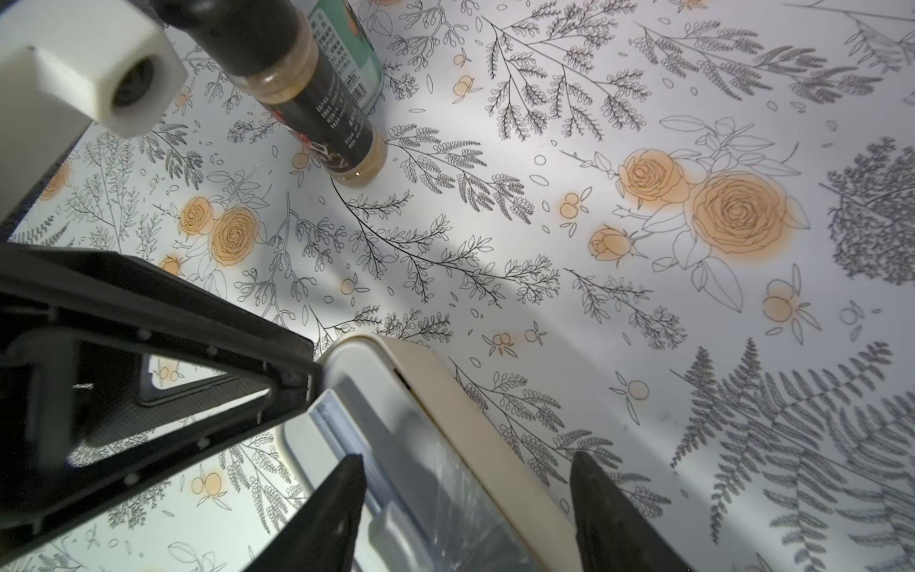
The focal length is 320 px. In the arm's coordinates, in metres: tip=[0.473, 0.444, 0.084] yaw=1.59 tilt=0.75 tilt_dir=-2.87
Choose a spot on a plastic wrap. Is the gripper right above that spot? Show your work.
Plastic wrap: pixel (452, 503)
Spot straight below the gripper: (466, 468)
Offset right in the image ~ -0.004 m
Offset up in the image ~ -0.009 m
Image right, in the arm's axes = (cos(yaw), sin(yaw)) = (cos(1.59), sin(1.59)) = (-0.019, 1.000)
Image up, in the arm's axes = (-sin(yaw), cos(yaw)) = (-1.000, -0.019)
Move = offset right * image right + offset up * image up = -0.004 * (-0.019, 1.000) + (-0.009) * (-1.000, -0.019) = (0.009, -0.004) m
Target = tip + move = (0.473, 0.444) + (0.009, -0.004) = (0.482, 0.440) m
Length of the move = sqrt(0.009**2 + (-0.004)**2) = 0.010 m
Lined up (within 0.02 m)? 0.010 < 0.02, so yes
